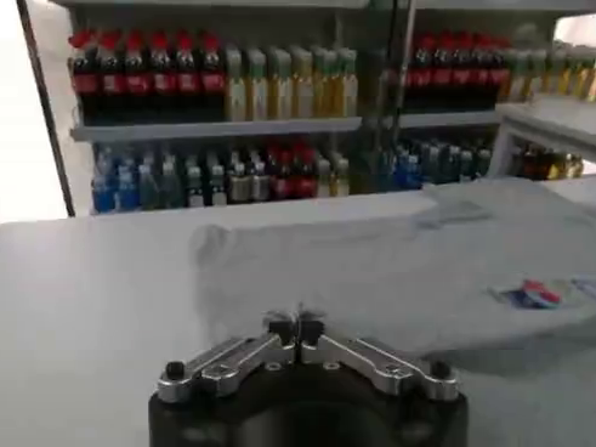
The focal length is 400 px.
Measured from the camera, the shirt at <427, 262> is 43.8 cm away.
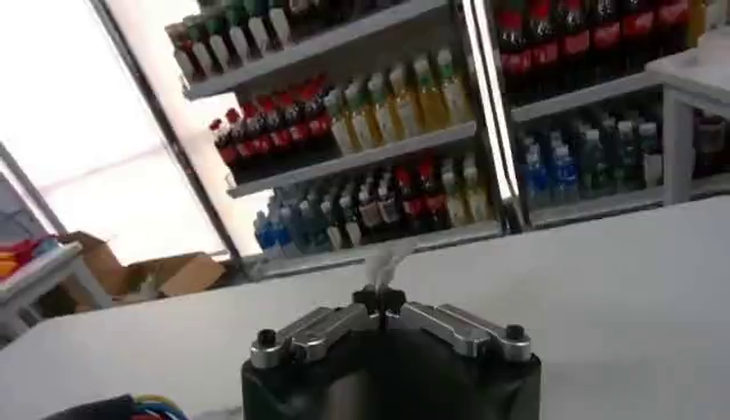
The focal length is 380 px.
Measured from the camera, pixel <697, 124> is 97.6 cm away.
